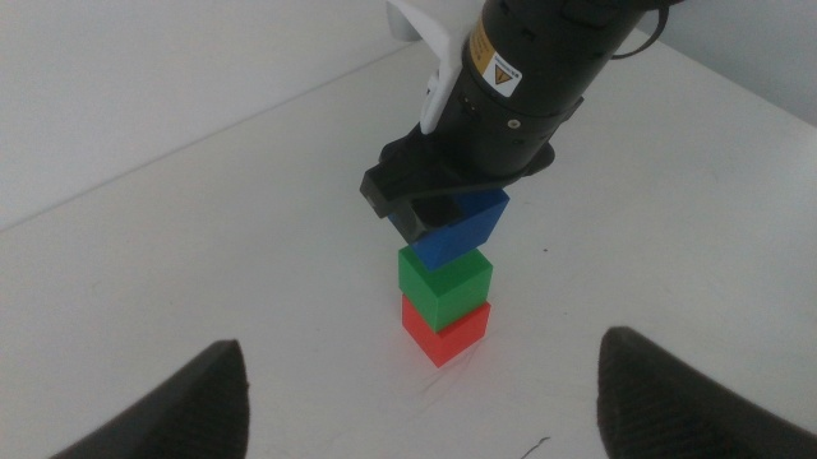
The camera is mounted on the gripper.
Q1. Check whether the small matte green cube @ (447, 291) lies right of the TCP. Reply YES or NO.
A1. YES

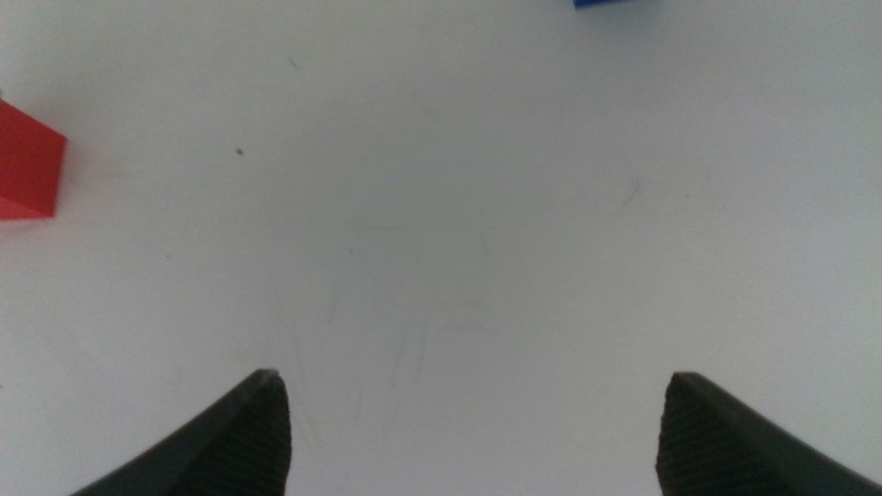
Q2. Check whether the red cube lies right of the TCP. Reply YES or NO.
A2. NO

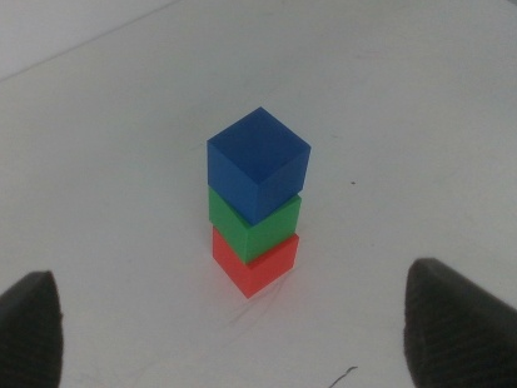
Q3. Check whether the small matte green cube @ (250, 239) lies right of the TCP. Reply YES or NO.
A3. YES

